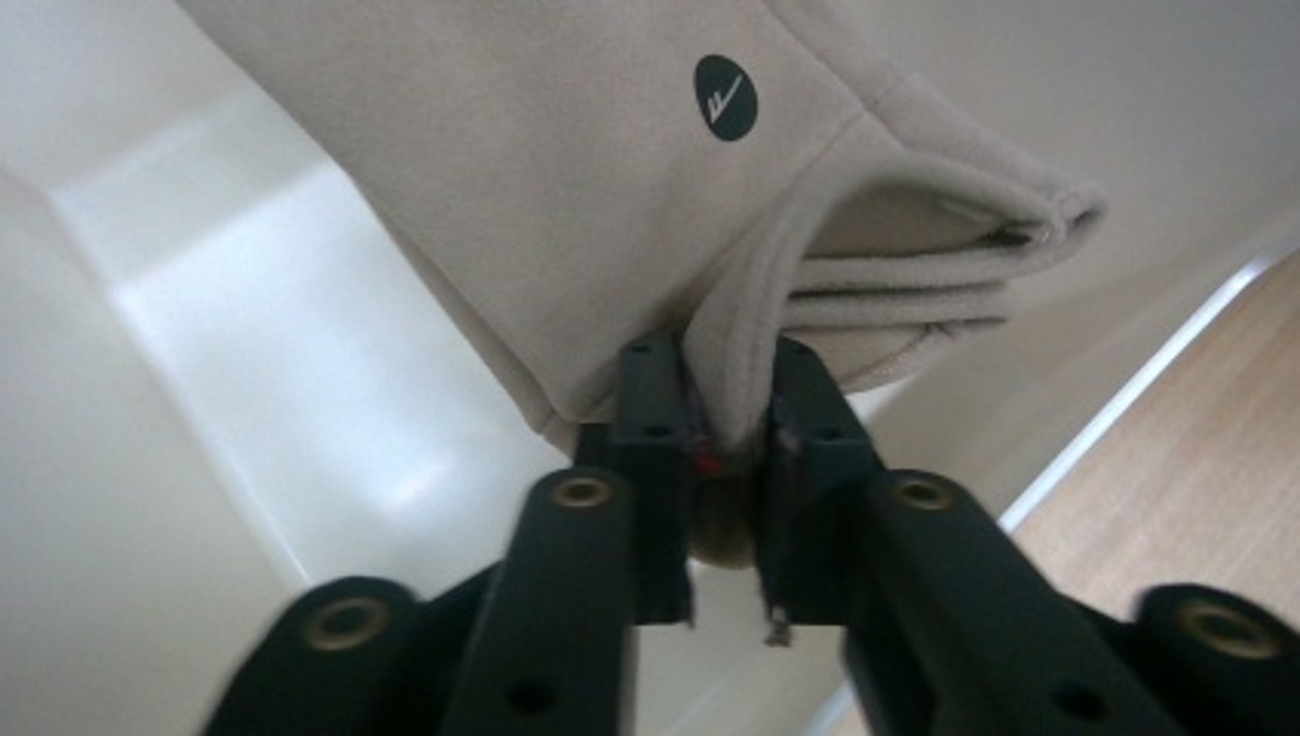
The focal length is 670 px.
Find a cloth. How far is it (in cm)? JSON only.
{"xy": [642, 167], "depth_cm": 12.8}
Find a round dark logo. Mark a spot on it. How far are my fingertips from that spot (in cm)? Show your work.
Where the fingertips would meet: pixel (707, 412), depth ≈ 11.4 cm
Round dark logo: pixel (725, 84), depth ≈ 13.0 cm
Ahead = object depth − fingertip depth = 13.0 − 11.4 = 1.6 cm
Right of the fingertips ≈ 0.5 cm
Down from the fingertips ≈ -6.3 cm
Straight-line distance = √(ahead² + right² + down²) = √(1.6² + 0.5² + (-6.3)²) = 6.5 cm
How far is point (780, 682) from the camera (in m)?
0.17
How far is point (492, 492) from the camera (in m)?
0.20
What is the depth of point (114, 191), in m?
0.24
